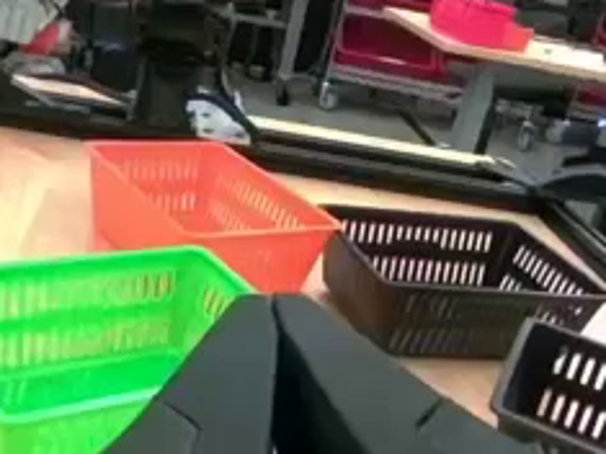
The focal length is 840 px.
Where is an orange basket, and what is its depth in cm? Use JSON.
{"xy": [225, 199], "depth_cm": 59.7}
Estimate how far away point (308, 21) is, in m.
4.33
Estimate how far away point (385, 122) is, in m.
4.25
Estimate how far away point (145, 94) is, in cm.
74.3
